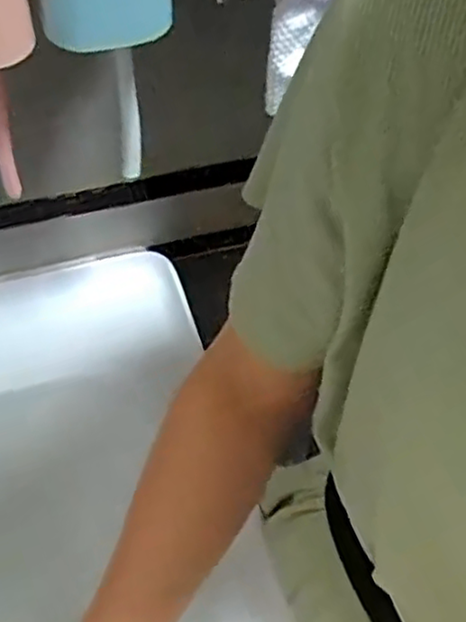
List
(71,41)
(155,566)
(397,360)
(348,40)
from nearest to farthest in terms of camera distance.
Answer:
(348,40) < (397,360) < (71,41) < (155,566)

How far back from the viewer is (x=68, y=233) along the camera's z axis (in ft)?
2.133

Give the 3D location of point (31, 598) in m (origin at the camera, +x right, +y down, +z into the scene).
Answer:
(-0.197, 0.280, 0.667)

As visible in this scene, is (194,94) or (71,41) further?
(194,94)

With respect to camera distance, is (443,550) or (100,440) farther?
(100,440)

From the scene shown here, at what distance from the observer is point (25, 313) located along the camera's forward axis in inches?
25.99

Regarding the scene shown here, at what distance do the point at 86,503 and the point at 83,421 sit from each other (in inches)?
3.50

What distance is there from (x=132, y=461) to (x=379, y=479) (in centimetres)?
42.3

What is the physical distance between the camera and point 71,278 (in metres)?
0.680

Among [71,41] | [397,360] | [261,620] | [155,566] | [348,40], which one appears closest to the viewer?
[348,40]

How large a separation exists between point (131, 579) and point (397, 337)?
0.210 m

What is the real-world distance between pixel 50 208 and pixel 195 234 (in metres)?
0.165

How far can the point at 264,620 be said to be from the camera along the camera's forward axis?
0.562 meters

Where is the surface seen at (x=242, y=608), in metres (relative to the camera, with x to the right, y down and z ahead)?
(0.008, 0.243, 0.570)

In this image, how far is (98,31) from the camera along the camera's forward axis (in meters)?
0.338

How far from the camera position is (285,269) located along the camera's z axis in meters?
0.332

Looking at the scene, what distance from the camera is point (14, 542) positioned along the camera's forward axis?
0.661 meters

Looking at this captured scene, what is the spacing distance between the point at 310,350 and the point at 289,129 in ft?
0.335

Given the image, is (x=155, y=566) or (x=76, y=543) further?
(x=76, y=543)

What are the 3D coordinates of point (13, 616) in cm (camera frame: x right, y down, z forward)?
(-21.2, 29.4, 65.8)

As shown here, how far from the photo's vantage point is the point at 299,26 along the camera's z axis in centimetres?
41.3

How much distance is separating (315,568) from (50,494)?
0.317m

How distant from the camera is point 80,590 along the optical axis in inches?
27.07
